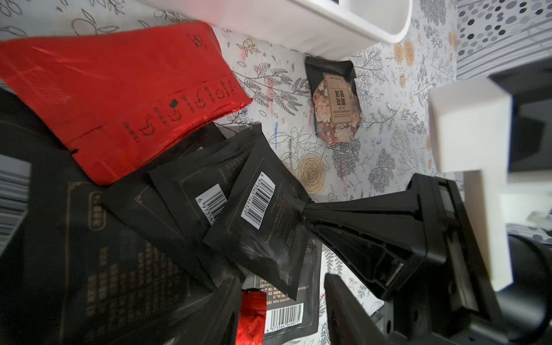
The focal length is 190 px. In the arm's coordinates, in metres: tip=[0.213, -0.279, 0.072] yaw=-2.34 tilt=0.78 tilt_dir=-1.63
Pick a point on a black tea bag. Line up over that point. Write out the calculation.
Black tea bag: at (257, 233)
Spot straight below the gripper: (250, 262)
Error right in the picture ≈ 0.007 m
Error up in the picture ≈ 0.015 m
Picture right, in the arm's axes = (cos(yaw), sin(yaw)) = (cos(-2.34), sin(-2.34)) = (-0.696, -0.718)
Picture up, in the arm's axes = (-sin(yaw), cos(yaw)) = (0.718, -0.696)
Move = error right × picture right + error up × picture up = 0.007 × (-0.696, -0.718) + 0.015 × (0.718, -0.696) = (0.006, -0.015) m
Goal = tip + move = (0.213, -0.279) + (0.006, -0.015) = (0.219, -0.294) m
Length of the move = √(0.006² + (-0.015)²) = 0.016 m
Lined up already (within 0.02 m)? 0.016 < 0.02, so yes
